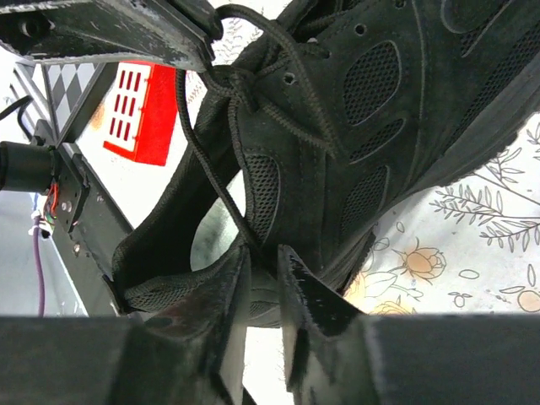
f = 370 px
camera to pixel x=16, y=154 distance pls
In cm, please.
44.1 centimetres
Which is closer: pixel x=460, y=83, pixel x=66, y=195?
pixel x=460, y=83
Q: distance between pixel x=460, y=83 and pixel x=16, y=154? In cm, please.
48.9 centimetres
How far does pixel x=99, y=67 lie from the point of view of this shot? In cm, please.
38.9 centimetres
